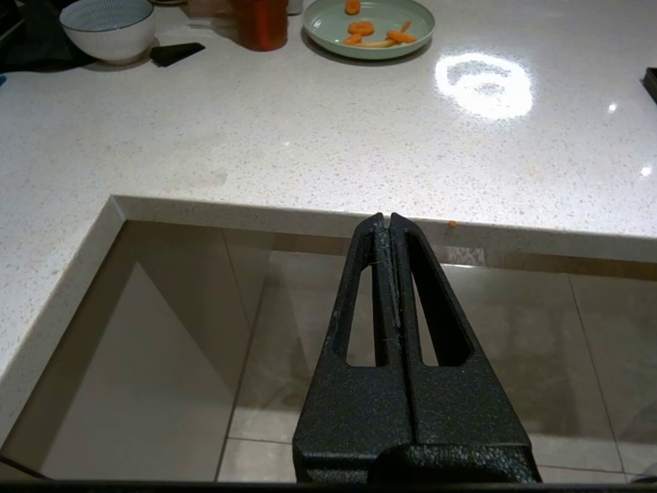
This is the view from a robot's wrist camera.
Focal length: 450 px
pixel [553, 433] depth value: 1117 millimetres
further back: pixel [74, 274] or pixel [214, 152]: Pixel [214, 152]
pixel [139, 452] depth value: 605 millimetres
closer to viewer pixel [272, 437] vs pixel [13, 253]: Pixel [13, 253]
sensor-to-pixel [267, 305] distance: 1374 millimetres
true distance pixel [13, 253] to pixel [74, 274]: 57 millimetres
